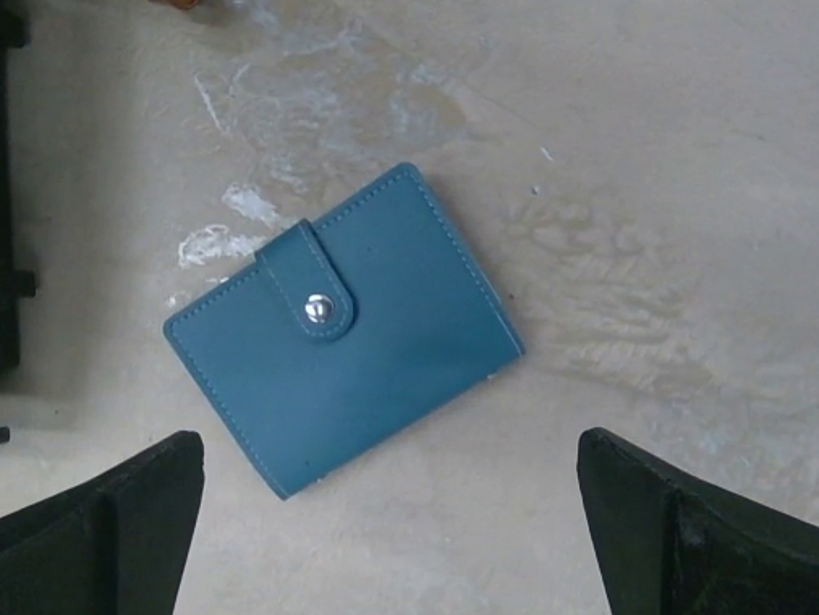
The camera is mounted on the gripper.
**Question:** Can you estimate how wide the blue card holder actually is?
**Answer:** 102 mm

**Question:** How far away from the viewer does the blue card holder sit?
**Answer:** 216 mm

